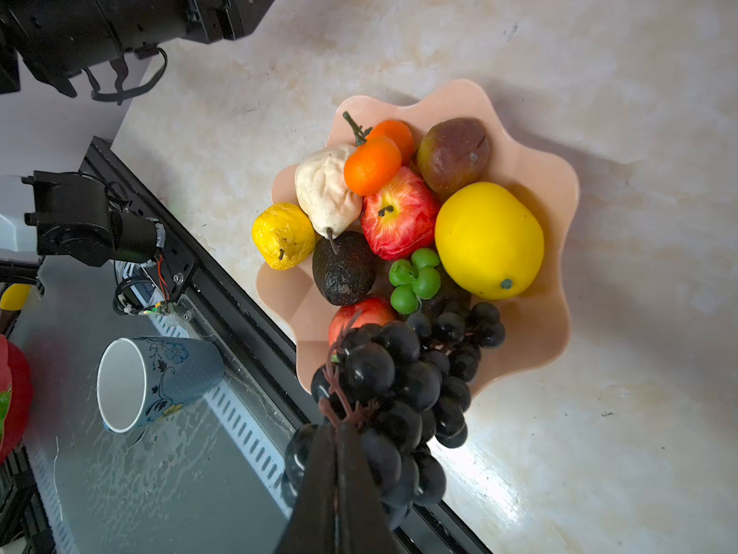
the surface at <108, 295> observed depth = 18.5 in
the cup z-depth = 10.6 in
